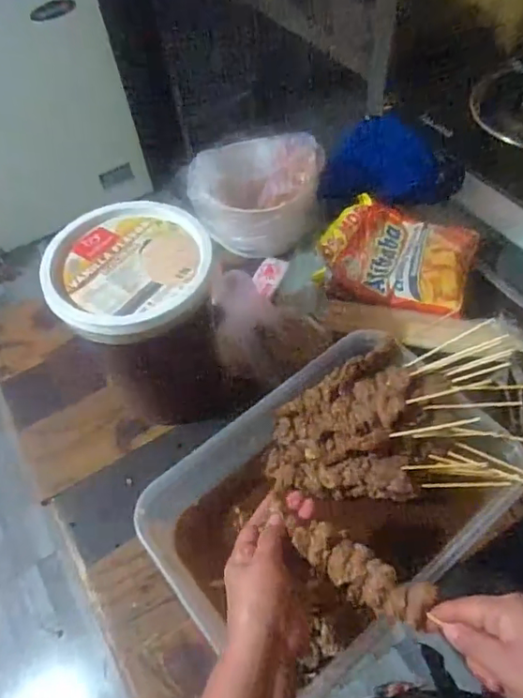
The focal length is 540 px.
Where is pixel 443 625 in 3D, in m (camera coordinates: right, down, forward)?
(0.136, 0.206, 0.406)

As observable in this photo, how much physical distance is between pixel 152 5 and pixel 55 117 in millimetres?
459

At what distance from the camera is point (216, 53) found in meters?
1.778

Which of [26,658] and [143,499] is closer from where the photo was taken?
[143,499]

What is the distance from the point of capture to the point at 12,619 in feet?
4.161

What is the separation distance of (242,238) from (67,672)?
41.83 inches

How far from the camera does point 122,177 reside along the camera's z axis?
1975mm

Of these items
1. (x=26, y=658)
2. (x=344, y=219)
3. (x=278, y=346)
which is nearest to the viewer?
(x=278, y=346)

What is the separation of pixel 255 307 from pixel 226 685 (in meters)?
0.449

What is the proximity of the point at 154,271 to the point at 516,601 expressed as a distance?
0.420 meters

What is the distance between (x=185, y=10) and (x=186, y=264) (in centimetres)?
148.6

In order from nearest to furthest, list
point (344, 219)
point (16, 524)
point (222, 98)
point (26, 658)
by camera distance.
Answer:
point (344, 219) < point (26, 658) < point (16, 524) < point (222, 98)

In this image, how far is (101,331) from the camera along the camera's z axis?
0.514 meters

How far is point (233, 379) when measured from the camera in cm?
72.0

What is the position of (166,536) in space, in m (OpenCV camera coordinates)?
(-0.099, 0.195, 0.569)

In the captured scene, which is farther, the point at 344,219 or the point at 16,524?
the point at 16,524

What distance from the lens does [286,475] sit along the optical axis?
0.612 m

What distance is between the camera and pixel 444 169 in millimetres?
868

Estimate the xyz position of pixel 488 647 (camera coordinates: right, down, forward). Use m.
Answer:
(0.156, 0.205, 0.374)

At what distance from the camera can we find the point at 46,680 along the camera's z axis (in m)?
1.213

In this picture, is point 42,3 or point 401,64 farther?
point 42,3

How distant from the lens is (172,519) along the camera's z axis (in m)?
0.582

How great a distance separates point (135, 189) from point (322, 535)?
5.914 feet
